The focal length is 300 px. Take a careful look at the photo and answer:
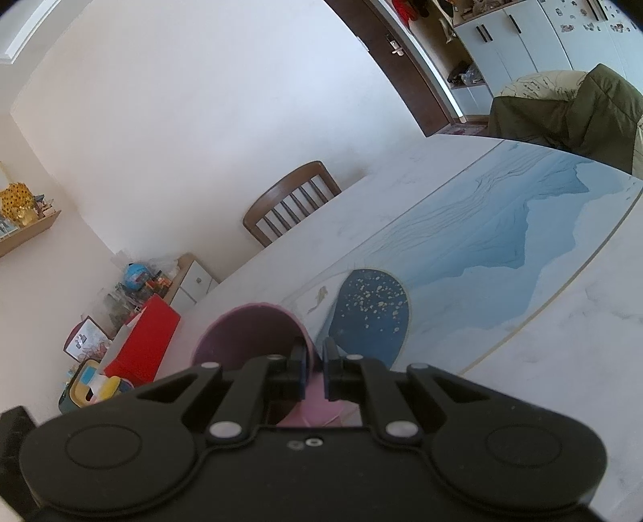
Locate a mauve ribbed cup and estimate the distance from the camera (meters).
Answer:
(247, 339), 0.155 meters

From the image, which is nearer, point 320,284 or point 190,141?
point 320,284

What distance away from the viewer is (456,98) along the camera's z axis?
93.77 inches

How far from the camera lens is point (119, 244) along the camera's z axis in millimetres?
1327

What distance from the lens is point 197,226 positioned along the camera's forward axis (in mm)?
1354

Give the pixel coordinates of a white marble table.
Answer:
[542,361]

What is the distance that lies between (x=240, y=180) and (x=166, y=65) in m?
0.69

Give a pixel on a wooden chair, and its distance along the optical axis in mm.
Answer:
[291,200], 1354 mm

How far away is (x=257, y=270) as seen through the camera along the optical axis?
0.67 metres

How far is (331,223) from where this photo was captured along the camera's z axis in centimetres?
59.2

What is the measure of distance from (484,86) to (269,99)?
6.613 ft

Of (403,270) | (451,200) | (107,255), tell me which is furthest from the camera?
(107,255)

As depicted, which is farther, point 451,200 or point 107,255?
point 107,255

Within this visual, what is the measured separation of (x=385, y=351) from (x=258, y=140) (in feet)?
3.96

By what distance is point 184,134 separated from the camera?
1151mm

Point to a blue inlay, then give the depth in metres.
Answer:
(482, 248), 0.277 metres

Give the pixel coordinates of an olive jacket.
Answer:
(570, 109)

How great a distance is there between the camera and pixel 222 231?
54.28 inches

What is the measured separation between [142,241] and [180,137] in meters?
0.56

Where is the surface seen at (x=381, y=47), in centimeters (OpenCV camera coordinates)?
(65.5, -229.2, 230.6)

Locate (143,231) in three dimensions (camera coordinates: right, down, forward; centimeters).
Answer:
(-87.2, -21.8, 132.2)

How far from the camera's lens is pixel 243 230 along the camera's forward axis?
1395 mm
